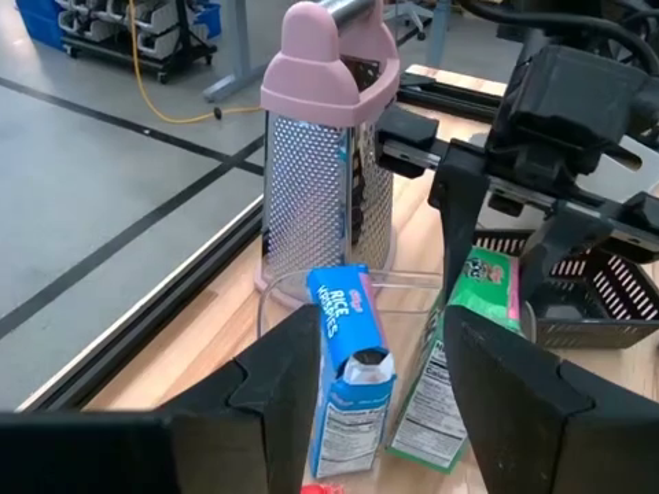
Input: Depth-wise, how much farther is the surface at [364, 77] than the surface at [326, 76]?
A: 8.2 cm B: 35.2 cm C: 17.0 cm
Output: A
Input: Depth-wise, how much farther is the surface at [478, 128] than the surface at [468, 400]?
A: 101.6 cm B: 34.9 cm C: 59.5 cm
Output: C
Input: Depth-wise, how much farther is the surface at [85, 89] than the surface at [488, 342]?
A: 462.2 cm B: 262.5 cm
Output: B
Input: Distance from the surface at [478, 128] to the surface at [364, 77]?
A: 38.4 cm B: 24.0 cm
Output: A
